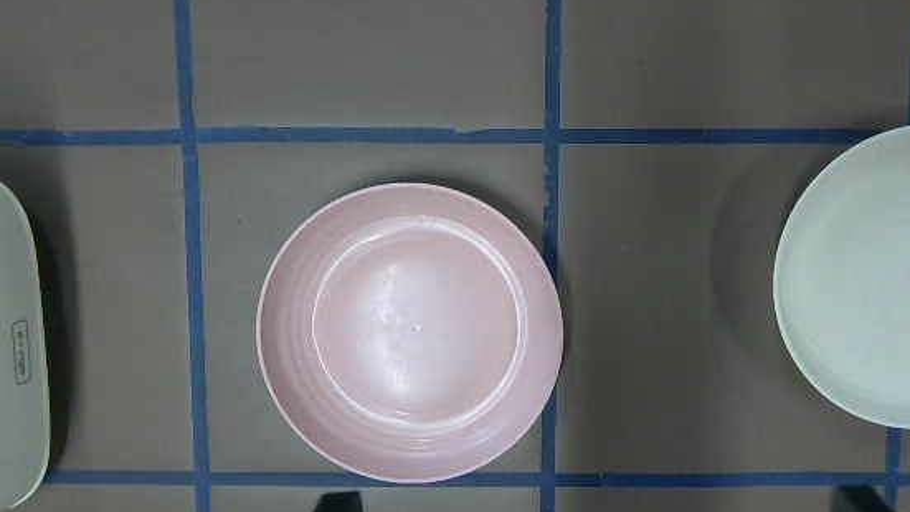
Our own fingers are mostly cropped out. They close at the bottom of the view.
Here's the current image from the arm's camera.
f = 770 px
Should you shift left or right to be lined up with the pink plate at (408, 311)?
Left
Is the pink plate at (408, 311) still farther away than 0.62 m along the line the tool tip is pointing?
No
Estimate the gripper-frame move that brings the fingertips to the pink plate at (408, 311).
0.101 m to the left; 0.040 m down; 0.366 m forward
